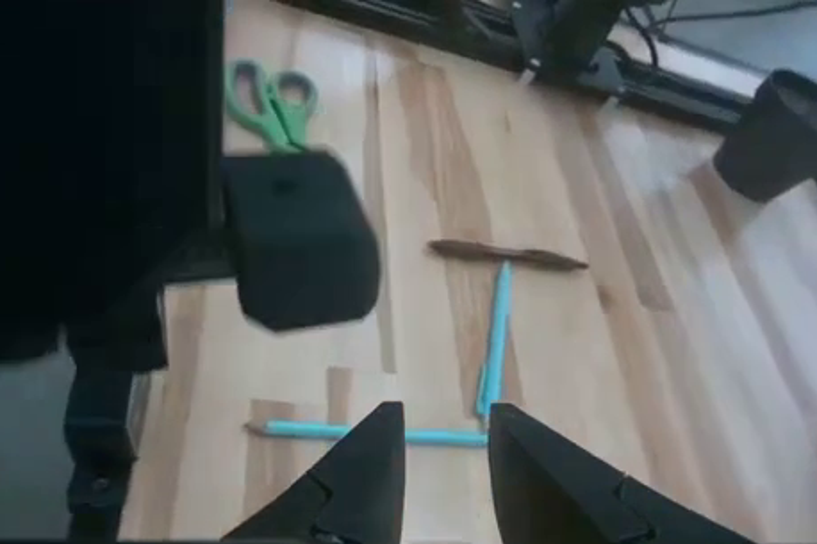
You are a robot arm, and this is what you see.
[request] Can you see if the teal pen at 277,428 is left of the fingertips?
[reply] Yes.
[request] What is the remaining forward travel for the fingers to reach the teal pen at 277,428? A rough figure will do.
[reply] 18 cm.
